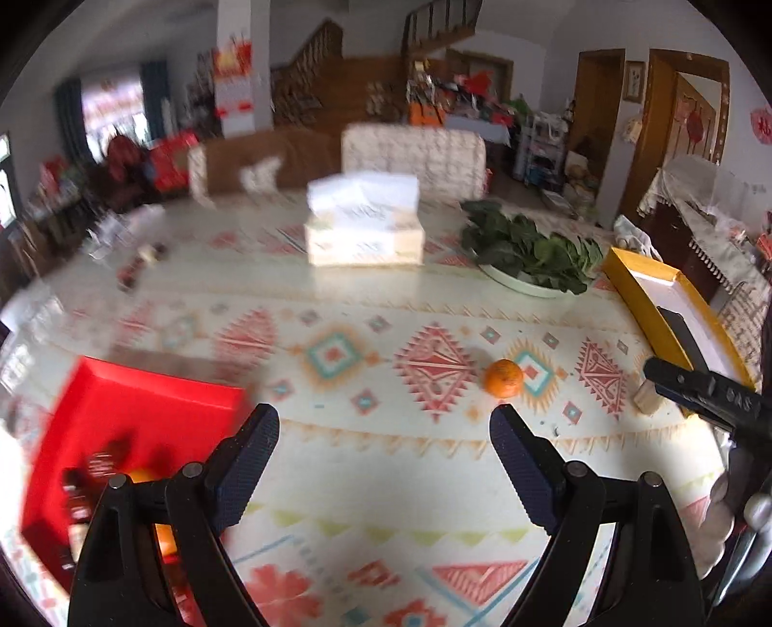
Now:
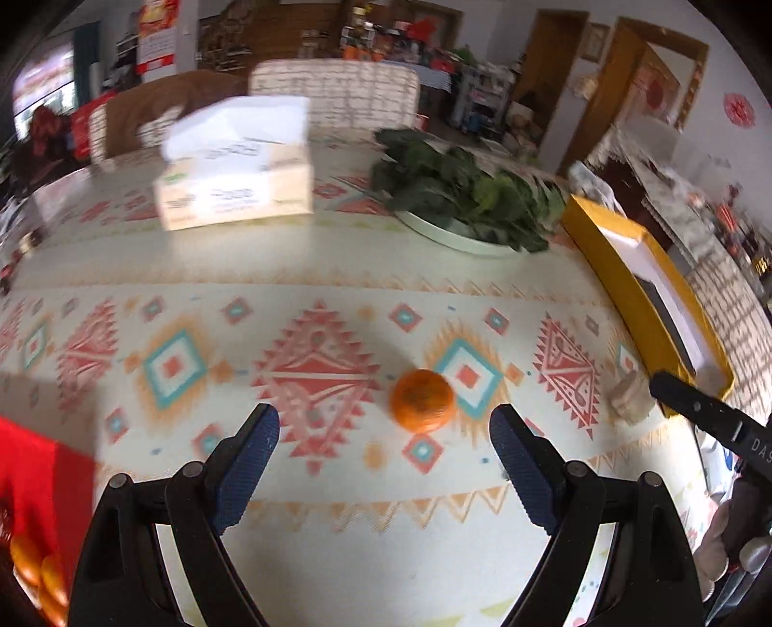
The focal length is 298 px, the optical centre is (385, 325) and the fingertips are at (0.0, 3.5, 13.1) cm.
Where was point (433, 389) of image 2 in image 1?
[511, 369]
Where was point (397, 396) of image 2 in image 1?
[488, 377]
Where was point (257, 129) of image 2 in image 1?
[381, 198]
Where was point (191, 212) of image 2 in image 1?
[333, 254]
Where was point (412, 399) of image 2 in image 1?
[498, 373]
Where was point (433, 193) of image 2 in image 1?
[506, 252]
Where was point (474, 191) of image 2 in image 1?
[534, 250]
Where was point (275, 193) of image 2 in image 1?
[397, 247]
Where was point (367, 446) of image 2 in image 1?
[469, 406]
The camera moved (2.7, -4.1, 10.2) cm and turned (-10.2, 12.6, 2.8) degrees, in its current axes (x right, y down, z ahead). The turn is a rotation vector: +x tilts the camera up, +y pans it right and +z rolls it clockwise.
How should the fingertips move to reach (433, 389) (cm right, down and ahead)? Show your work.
Match in image 1: (511, 369)
Lens distortion: small
Without the rotation = (511, 369) rotated by (10.2, -12.6, -2.8) degrees = (439, 310)
Parallax in y = 310 − 389 = -79 px
Pixels from centre = 310 − 325 = -15 px
Depth = (focal length × move down − pixels from centre × move ahead) ÷ parallax = (298 × (-4.1) − (-15) × 10.2) ÷ (-79) = (-1221.8 − (-153)) ÷ (-79) = -1068.8 ÷ (-79) = 13.5 cm
Right of the camera ≈ 2.3 cm
Down from the camera ≈ 3.0 cm
Offset = (right, down, depth) − fingertips = (2.3, 3.0, 13.5) − (0.0, 3.5, 13.1) = (2.3, -0.5, 0.4) cm
If I closed now, would that point be between the fingertips? maybe
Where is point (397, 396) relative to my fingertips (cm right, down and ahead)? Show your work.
Match in image 1: (488, 377)
Lens distortion: small
Without the rotation = (488, 377) rotated by (10.2, -12.6, -2.8) degrees = (419, 319)
Parallax in y = 319 − 396 = -77 px
Pixels from centre = 319 − 325 = -6 px
Depth = (focal length × move down − pixels from centre × move ahead) ÷ parallax = (298 × (-4.1) − (-6) × 10.2) ÷ (-77) = (-1221.8 − (-61.2)) ÷ (-77) = -1160.6 ÷ (-77) = 15.1 cm
Right of the camera = (x − centre x) × depth ÷ focal length = (397 − 385) × 15.1 ÷ 298 = 0.6 cm
Down from the camera = (y − centre y) × depth ÷ focal length = (396 − 325) × 15.1 ÷ 298 = 3.6 cm
Offset = (right, down, depth) − fingertips = (0.6, 3.6, 15.1) − (0.0, 3.5, 13.1) = (0.6, 0.1, 2.0) cm
If I closed now, would that point be between the fingertips? no
